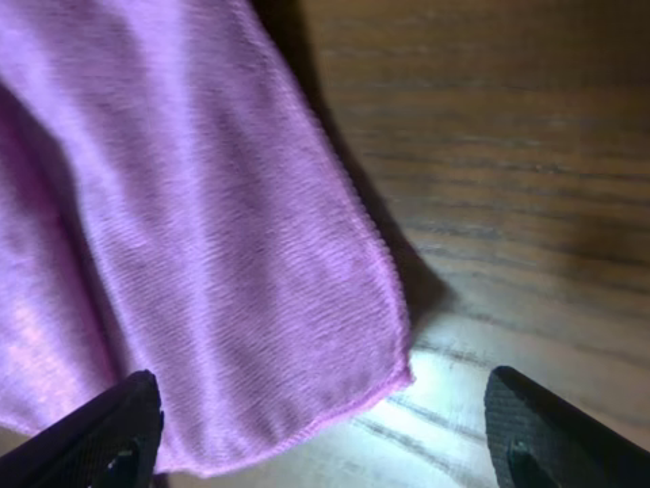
### How much lateral travel brings the tool tip in line with the purple cloth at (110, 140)? I need it in mm.
Left: 73 millimeters.

### The purple cloth: how far above or below the gripper axis, as the wrist camera sees it? I need it in mm.
Up: 40 millimeters.

### Measured only along the gripper's pointing direction, how far away from the fingertips is the purple cloth? I need it in mm.
About 84 millimeters.

